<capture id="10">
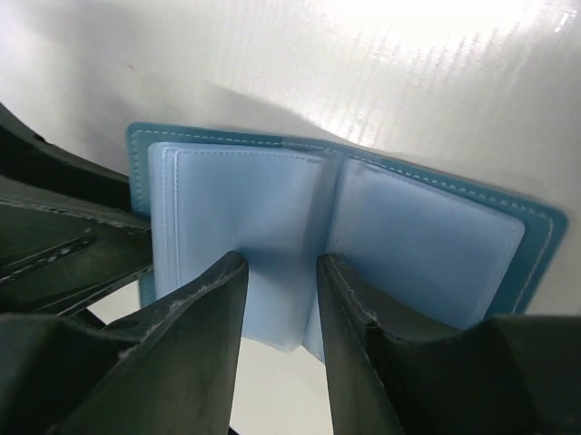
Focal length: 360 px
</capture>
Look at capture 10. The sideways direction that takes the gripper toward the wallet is right.
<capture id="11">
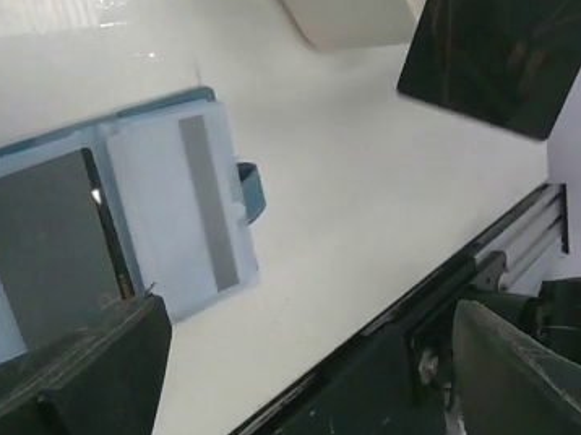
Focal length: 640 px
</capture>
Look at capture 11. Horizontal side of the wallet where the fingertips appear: right
